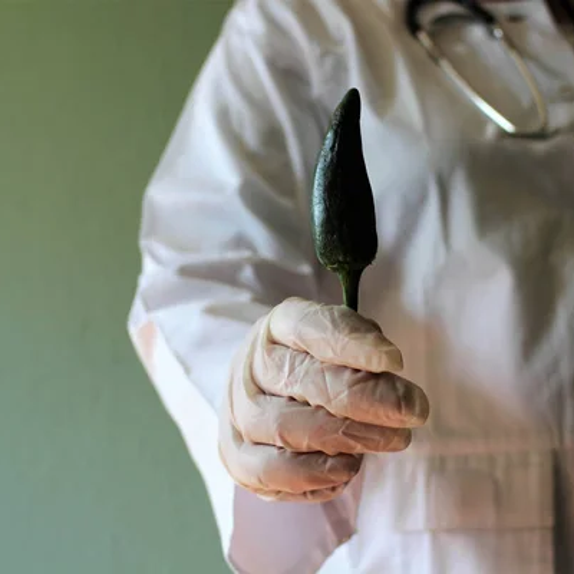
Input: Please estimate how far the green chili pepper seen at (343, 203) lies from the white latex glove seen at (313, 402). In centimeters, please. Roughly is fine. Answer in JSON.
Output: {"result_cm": 11}
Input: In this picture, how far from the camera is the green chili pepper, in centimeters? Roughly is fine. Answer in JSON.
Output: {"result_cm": 51}
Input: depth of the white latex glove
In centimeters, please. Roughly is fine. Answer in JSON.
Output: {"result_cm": 57}
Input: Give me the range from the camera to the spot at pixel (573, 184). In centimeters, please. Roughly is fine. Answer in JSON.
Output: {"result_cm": 76}
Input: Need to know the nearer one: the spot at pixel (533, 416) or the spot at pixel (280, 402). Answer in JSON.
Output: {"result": "spot at pixel (280, 402)"}
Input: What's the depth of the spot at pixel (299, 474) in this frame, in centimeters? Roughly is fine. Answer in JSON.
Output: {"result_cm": 58}
